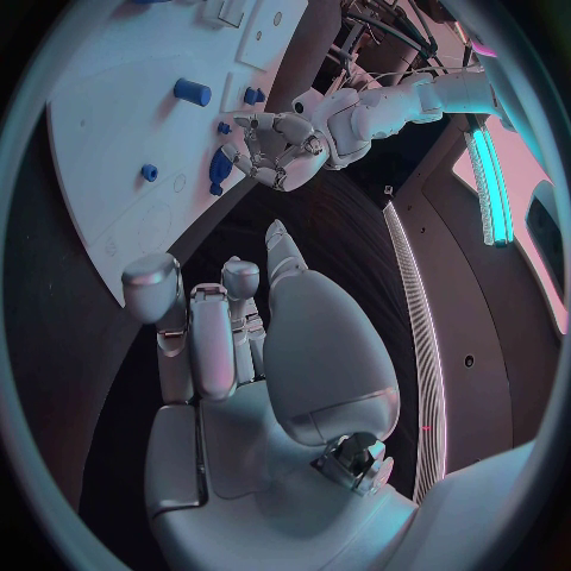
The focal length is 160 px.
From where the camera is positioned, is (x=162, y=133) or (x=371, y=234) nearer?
(x=162, y=133)

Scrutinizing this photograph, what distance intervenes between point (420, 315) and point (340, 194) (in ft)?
4.92

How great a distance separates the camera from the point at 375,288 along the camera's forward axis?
1.29 m

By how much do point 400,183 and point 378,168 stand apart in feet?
1.97

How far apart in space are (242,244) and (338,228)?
95.3cm

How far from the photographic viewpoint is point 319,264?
3.397ft

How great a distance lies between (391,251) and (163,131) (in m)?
2.58

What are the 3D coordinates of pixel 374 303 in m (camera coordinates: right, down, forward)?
(0.762, 0.122, 1.183)

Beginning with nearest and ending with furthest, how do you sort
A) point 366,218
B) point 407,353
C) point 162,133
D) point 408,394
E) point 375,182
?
point 162,133
point 408,394
point 407,353
point 366,218
point 375,182

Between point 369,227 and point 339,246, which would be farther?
point 369,227

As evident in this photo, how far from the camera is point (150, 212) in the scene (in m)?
0.16

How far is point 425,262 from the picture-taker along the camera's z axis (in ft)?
5.18

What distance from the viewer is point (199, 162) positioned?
20.4cm

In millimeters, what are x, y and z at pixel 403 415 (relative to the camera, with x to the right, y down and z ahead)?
(928, 790, 847)

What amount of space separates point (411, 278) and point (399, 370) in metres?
1.24

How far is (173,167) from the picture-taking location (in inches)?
6.23

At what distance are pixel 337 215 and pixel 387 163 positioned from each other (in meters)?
1.88

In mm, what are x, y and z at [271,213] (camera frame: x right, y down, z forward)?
(-62, -381, 1021)

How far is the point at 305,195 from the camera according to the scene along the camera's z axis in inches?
52.69

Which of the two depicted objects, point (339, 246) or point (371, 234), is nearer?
point (339, 246)

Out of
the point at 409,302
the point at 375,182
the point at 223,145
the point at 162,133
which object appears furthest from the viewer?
the point at 375,182

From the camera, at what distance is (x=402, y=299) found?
5.102 ft

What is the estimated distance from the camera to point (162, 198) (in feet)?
0.55
